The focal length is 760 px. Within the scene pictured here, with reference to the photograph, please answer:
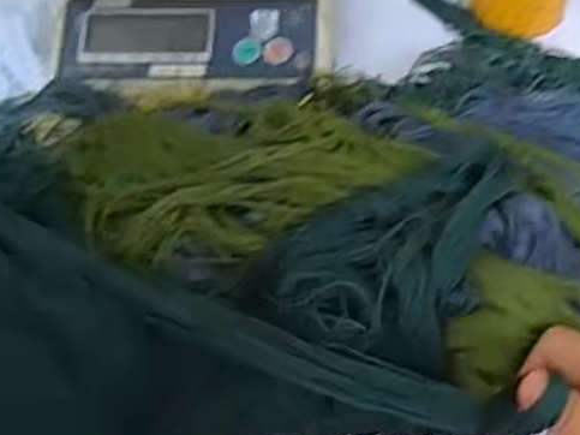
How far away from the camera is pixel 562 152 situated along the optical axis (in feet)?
1.463

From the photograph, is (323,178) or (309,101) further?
(309,101)

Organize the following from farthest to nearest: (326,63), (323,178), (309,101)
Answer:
(326,63) → (309,101) → (323,178)

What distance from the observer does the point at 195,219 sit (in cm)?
43.2

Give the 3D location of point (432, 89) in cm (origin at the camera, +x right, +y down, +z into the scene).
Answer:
(10.3, -9.2, 52.9)

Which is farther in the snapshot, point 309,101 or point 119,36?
point 119,36

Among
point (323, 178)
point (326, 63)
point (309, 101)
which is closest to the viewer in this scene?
point (323, 178)

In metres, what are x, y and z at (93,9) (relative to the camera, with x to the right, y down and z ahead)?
(-0.139, -0.154, 0.582)

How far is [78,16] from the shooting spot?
1.914 feet

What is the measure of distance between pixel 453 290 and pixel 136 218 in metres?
0.174

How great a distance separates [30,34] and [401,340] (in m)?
0.402

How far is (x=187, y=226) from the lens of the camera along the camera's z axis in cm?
43.2

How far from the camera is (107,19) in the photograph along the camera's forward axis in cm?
58.0

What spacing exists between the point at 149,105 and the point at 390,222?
0.192 metres

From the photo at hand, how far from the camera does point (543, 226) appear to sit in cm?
39.6

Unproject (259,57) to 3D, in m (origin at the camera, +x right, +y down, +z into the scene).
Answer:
(-0.019, -0.116, 0.553)

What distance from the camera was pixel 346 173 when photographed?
16.76 inches

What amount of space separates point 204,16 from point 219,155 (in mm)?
167

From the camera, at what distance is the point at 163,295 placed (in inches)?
15.45

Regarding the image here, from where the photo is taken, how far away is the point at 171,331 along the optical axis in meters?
0.390

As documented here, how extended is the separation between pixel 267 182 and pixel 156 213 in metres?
0.059

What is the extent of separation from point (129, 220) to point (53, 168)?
0.239 feet
